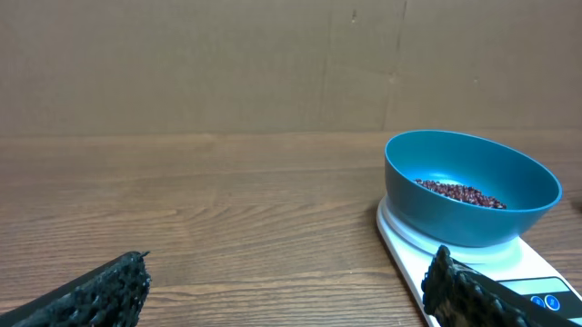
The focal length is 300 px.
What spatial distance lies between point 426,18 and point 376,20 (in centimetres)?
10.3

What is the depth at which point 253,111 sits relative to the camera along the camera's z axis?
59.9 centimetres

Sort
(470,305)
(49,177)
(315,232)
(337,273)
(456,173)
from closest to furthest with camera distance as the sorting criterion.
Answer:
(470,305) → (337,273) → (315,232) → (456,173) → (49,177)

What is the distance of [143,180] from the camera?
445 mm

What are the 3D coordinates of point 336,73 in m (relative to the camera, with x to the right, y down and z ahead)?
(0.087, -0.182, 0.587)

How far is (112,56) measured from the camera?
0.518m

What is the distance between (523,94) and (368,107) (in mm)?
368

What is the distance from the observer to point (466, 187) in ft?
1.184

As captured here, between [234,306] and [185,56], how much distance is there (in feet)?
1.455

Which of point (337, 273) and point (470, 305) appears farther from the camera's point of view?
point (337, 273)

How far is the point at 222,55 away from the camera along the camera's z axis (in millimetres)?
543

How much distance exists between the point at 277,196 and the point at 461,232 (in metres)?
0.232

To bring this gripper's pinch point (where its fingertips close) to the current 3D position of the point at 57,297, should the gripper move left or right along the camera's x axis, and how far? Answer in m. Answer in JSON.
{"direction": "left", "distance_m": 0.050}

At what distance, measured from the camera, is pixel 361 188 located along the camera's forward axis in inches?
17.64

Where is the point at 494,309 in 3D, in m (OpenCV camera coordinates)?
(0.047, 0.033, 0.067)

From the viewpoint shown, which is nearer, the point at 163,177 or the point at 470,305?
the point at 470,305

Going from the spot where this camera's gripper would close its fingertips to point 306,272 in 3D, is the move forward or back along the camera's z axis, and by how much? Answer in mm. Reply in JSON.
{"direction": "forward", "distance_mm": 211}

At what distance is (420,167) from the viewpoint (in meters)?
0.394

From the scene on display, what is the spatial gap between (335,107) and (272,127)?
0.138m

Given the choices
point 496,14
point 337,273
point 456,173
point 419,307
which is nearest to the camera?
point 419,307

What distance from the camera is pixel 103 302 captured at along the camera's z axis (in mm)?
75

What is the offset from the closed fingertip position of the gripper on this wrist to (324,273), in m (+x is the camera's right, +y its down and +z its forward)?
(0.034, 0.080, 0.211)

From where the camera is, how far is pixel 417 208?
286 millimetres

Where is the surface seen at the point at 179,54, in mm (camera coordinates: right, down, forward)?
(-203, -200, 532)

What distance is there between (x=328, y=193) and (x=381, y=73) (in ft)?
1.023

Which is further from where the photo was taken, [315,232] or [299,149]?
[299,149]

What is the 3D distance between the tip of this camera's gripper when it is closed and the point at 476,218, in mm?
226
